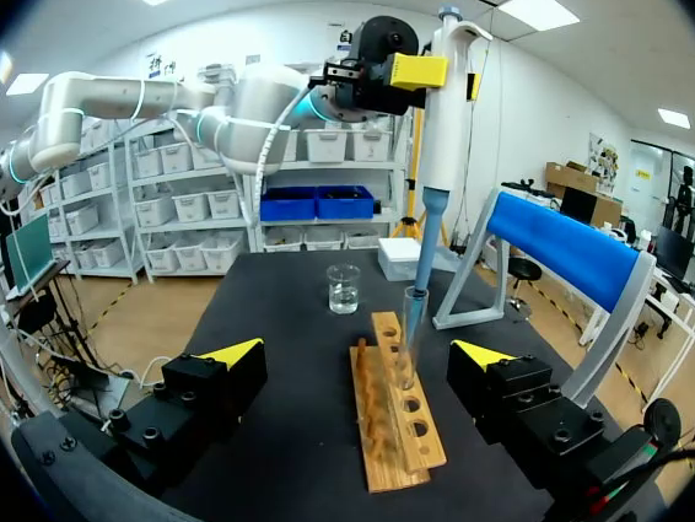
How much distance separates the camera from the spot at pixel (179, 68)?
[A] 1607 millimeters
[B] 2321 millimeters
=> A
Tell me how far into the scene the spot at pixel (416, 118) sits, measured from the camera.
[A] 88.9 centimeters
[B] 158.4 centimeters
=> B
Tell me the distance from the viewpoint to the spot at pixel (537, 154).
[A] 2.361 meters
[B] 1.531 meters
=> A
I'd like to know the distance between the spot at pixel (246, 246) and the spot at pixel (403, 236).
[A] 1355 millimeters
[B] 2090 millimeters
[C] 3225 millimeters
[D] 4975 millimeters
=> A
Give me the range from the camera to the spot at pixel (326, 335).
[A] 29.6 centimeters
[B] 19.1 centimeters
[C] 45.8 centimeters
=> C
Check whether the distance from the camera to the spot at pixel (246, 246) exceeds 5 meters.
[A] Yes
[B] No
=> B
